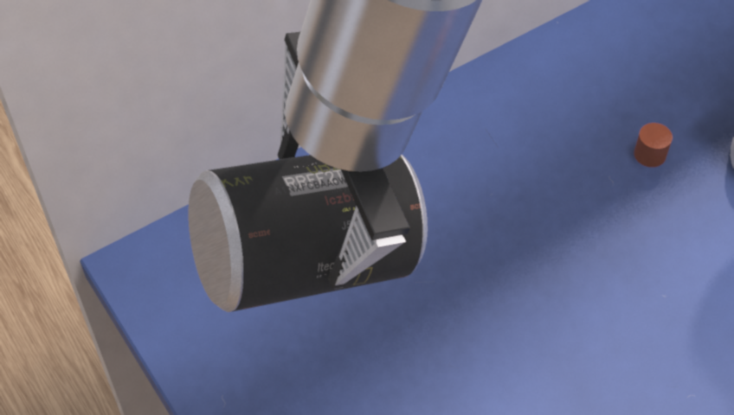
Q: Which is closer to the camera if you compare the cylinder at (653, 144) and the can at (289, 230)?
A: the can
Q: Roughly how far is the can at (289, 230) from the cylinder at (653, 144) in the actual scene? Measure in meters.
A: 0.505 meters
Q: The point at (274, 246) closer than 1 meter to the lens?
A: yes
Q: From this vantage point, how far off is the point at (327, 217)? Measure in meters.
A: 0.632 meters
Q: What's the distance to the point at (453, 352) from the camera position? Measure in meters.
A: 0.961 meters
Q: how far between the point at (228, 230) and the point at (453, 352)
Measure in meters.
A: 0.385 meters
